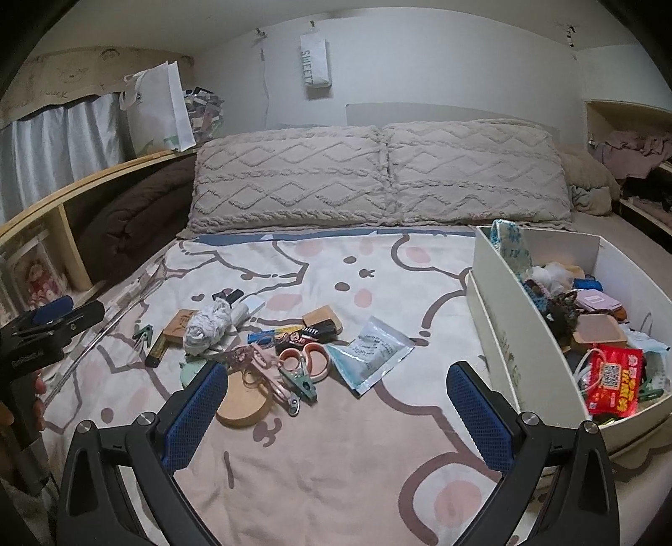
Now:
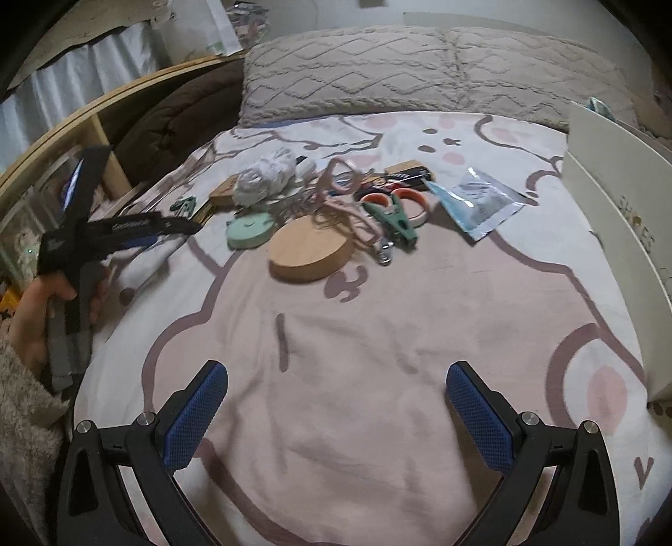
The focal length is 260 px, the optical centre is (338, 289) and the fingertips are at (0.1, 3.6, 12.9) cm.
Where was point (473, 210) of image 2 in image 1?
[362, 367]
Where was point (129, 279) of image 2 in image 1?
[107, 399]
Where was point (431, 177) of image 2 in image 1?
[336, 330]
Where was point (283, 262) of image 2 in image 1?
[224, 415]
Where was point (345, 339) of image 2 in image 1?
[267, 472]
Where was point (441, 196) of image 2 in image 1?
[337, 358]
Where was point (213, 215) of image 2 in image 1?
[167, 349]
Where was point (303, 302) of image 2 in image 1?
[240, 444]
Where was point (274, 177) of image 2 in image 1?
[213, 333]
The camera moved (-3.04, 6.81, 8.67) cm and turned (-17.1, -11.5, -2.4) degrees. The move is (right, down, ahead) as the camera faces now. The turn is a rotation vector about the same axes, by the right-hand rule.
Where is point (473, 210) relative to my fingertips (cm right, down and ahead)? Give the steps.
Same point in image 1: (362, 367)
Lens distortion: too large to triangulate
Depth by eye: about 17.9 cm
Right of the camera: about 10.7 cm
Down from the camera: about -6.2 cm
From the fingertips = (right, down, depth) - fingertips = (10.7, -6.2, 17.9) - (0.1, 3.6, 12.9) = (10.6, -9.8, 5.0) cm
Would the fingertips close on that exact spot? no
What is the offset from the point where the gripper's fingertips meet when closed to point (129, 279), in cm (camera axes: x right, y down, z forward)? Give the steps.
Same point in image 1: (107, 399)
Lens distortion: too large to triangulate
Depth by eye: about 21.7 cm
Right of the camera: about -22.9 cm
Down from the camera: about -1.1 cm
From the fingertips = (right, down, depth) - fingertips = (-22.9, -1.1, 21.7) - (0.1, 3.6, 12.9) = (-23.0, -4.7, 8.8) cm
Would the fingertips close on that exact spot? no
